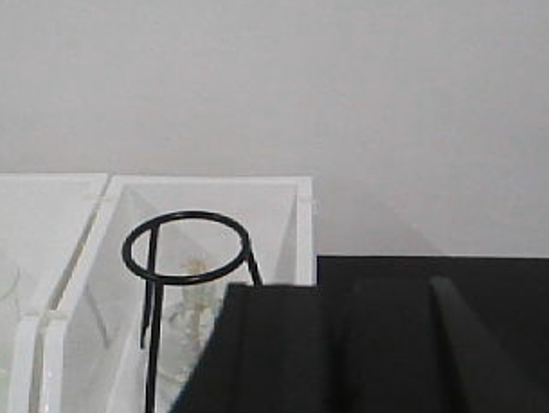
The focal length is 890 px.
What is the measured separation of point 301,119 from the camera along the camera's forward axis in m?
0.738

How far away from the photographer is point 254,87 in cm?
72.5

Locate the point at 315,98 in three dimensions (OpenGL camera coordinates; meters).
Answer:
(0.034, 0.088, -0.727)

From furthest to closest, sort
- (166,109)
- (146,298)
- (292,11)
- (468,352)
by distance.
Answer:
(166,109), (292,11), (146,298), (468,352)

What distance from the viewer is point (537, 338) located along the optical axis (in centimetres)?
70.2

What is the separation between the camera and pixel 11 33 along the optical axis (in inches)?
28.00

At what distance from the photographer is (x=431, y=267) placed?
0.787 metres

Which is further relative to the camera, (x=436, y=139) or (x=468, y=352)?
(x=436, y=139)

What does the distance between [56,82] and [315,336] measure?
0.665 m

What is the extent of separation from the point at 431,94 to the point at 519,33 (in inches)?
3.40

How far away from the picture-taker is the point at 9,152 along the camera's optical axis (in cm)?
76.6

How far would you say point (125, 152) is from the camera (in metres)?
0.761

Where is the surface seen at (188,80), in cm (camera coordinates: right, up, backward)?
(-7.0, 10.2, -72.5)

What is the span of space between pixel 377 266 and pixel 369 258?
0.016 meters

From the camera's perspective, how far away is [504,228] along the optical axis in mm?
783

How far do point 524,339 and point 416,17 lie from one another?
10.48 inches

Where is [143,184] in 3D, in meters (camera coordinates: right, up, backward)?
(-0.100, 0.016, -0.696)

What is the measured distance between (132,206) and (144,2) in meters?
0.159

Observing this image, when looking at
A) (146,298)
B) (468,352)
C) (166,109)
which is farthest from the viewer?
(166,109)

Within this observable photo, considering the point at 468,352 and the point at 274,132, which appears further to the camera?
the point at 274,132

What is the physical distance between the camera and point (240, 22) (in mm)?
697

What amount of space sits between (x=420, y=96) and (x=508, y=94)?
7.3cm

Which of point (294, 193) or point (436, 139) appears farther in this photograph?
point (436, 139)
